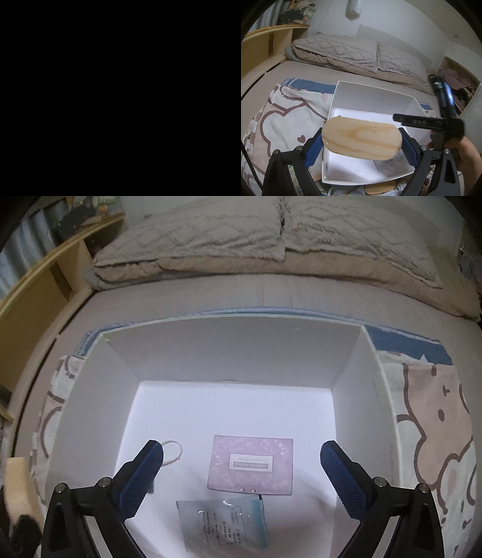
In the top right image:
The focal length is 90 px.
The photo places the cartoon-print cloth seen at [286, 114] at a depth of 233 millimetres.
The Euclidean distance from the open white box seen at [373, 96] to the oval wooden board seen at [361, 138] measures 241 millimetres.
Of the oval wooden board seen at [361, 138] and the folded beige quilt seen at [355, 54], nearest the camera position is the oval wooden board.
Of the spot at [296, 121] and the open white box seen at [373, 96], the camera is farther from the open white box seen at [373, 96].
Comparing how far the spot at [412, 156] and the spot at [425, 117] are from the camera, the farther is the spot at [425, 117].
The distance from the camera to the spot at [331, 81] is 502 millimetres.
In camera coordinates, the spot at [300, 130] has a depth of 229 millimetres.
